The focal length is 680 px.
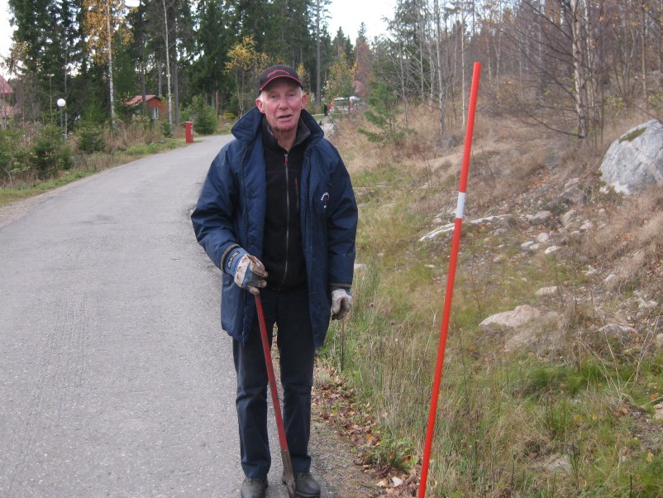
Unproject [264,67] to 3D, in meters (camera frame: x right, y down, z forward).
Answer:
(-4.64, -12.50, 46.77)

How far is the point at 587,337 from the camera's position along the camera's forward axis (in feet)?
19.6

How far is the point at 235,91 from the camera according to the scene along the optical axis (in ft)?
171

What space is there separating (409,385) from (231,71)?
48.2m

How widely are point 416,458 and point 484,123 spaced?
49.7 feet

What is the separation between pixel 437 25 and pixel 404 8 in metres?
2.94

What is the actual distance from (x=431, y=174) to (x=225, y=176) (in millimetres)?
11692

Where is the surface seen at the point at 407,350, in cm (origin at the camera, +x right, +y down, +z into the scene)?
(61, 81, 549)

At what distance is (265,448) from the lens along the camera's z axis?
3537 millimetres

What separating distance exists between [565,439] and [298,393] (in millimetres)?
2062

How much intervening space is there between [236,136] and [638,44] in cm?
1887

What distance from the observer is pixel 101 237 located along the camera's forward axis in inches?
408

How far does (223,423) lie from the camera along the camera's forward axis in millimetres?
4407

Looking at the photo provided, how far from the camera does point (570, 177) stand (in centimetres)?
1086

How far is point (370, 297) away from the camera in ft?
24.4

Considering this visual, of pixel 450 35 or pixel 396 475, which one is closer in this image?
pixel 396 475

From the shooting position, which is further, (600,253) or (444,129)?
(444,129)

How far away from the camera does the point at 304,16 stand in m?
65.7

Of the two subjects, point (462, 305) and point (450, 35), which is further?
point (450, 35)

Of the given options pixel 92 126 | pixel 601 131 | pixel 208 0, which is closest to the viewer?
pixel 601 131

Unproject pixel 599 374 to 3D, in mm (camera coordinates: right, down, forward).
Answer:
(2179, 1016, 5546)

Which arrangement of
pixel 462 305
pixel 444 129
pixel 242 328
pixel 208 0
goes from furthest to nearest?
pixel 208 0 → pixel 444 129 → pixel 462 305 → pixel 242 328

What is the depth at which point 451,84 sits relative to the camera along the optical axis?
72.6 feet
